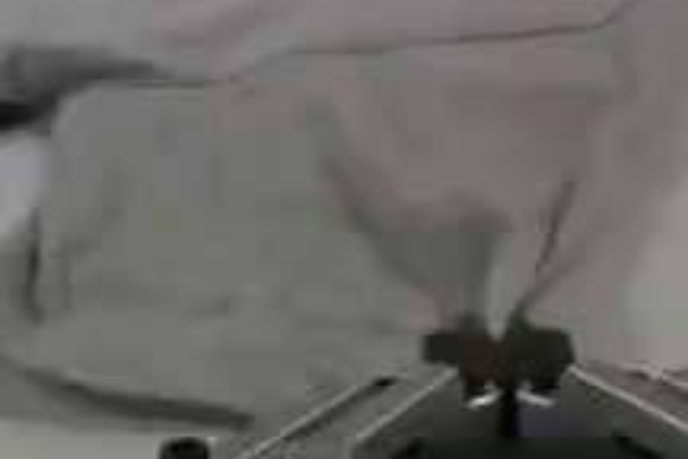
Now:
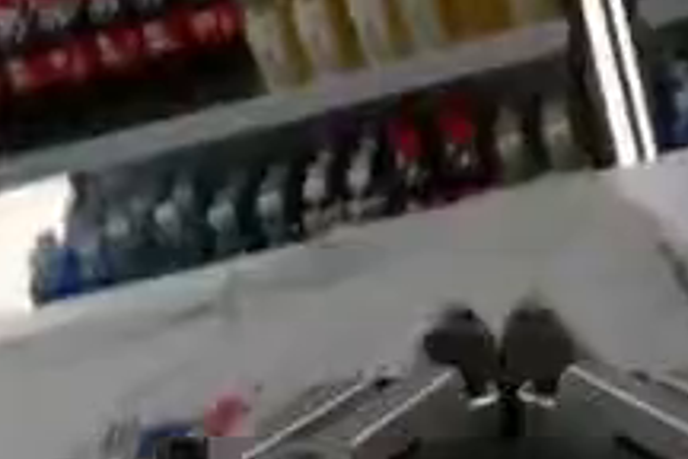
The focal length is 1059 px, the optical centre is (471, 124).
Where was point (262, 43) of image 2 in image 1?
out of view
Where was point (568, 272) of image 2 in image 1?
out of view
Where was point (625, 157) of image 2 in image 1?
out of view
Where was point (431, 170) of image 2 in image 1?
out of view
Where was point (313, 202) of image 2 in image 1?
out of view
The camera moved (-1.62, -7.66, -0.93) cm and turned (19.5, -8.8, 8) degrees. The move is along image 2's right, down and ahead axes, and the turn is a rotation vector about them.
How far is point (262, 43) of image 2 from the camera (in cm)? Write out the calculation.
Match in image 1: out of view, so can't triangulate
Estimated depth: about 144.2 cm
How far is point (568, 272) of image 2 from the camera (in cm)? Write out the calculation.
Match in image 1: out of view, so can't triangulate
Estimated depth: about 57.9 cm
